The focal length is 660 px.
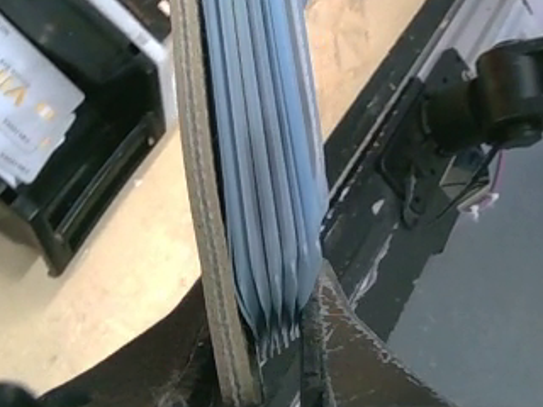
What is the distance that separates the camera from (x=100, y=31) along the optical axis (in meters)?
0.376

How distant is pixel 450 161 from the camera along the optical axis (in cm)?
65.4

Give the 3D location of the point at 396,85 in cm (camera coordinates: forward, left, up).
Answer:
(64.4, -12.4, 11.7)

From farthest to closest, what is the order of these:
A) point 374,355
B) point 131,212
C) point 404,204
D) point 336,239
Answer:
point 404,204 → point 336,239 → point 131,212 → point 374,355

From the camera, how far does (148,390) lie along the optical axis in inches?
3.07

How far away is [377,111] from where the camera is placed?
0.620 metres

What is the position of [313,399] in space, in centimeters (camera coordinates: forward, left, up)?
(7.6, -0.5, -2.2)

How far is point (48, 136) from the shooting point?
1.309ft

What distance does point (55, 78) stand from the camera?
0.408m

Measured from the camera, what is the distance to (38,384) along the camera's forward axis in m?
0.395

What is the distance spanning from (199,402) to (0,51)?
1.192 feet

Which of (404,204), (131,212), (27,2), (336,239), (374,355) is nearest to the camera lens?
(374,355)

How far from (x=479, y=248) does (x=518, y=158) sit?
14.4cm

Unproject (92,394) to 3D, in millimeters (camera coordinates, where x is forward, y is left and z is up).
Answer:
(76, 20, -21)

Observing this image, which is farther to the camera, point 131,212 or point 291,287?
point 131,212

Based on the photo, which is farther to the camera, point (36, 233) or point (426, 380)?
point (426, 380)

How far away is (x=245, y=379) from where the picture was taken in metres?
0.098

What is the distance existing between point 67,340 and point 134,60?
172 mm

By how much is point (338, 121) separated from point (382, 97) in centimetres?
7.0

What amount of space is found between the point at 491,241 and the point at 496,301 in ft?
0.201

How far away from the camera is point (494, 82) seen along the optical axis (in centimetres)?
55.2

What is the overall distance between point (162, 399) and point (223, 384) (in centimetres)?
2.5

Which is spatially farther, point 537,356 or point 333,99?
point 537,356
